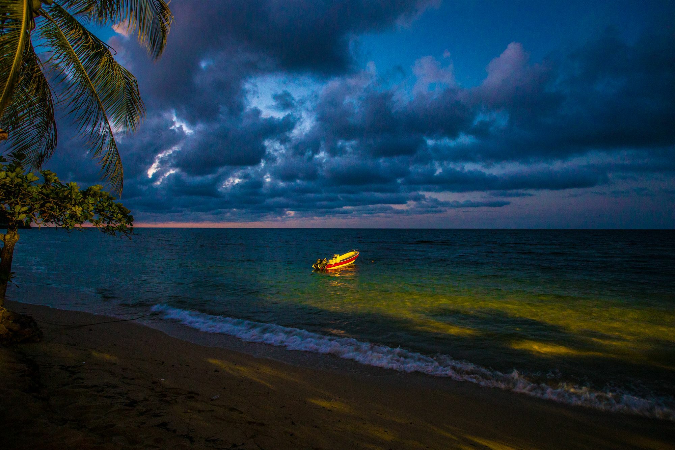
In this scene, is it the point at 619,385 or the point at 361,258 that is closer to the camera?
the point at 619,385

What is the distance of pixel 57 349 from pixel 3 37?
5233 millimetres

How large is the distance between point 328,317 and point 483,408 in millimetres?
6917

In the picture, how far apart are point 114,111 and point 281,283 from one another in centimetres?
1453

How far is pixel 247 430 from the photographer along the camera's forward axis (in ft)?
12.3

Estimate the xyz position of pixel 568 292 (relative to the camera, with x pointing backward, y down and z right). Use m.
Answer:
(-17.59, 4.03, 13.73)

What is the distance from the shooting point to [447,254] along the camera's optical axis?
4397 cm

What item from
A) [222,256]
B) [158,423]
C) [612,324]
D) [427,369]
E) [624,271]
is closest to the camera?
[158,423]

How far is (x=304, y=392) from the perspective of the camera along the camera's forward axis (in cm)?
566

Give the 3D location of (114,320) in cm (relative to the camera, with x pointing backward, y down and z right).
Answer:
(-1034, 335, -777)

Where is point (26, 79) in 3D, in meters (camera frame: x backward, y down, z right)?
(-5.53, -2.72, -5.81)

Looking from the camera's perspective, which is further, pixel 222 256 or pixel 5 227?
pixel 222 256

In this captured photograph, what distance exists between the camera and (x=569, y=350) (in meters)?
8.82

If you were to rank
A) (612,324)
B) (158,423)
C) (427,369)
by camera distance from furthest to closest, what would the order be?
(612,324), (427,369), (158,423)

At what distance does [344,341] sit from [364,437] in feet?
16.2

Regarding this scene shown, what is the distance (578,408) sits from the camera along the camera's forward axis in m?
5.91

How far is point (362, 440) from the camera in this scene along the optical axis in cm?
402

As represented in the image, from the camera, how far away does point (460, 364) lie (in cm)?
756

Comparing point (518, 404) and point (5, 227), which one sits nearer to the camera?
point (5, 227)

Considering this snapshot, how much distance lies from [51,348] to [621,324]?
17662mm

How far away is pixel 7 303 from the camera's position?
11797 millimetres

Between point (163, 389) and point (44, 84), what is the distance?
6.20m

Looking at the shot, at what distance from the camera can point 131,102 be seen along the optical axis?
6.59 metres
